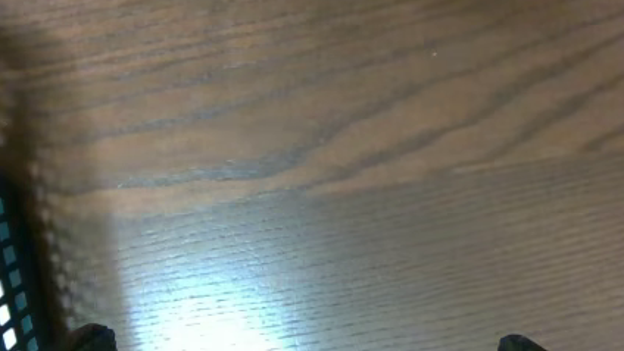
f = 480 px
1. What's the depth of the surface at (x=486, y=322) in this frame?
About 25.8 cm.
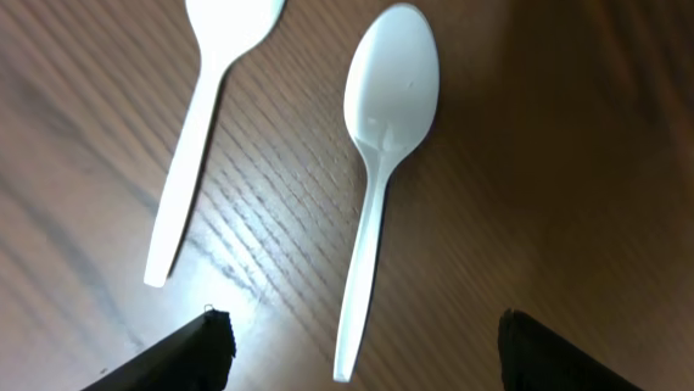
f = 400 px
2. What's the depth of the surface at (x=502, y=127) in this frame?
About 16.6 cm.
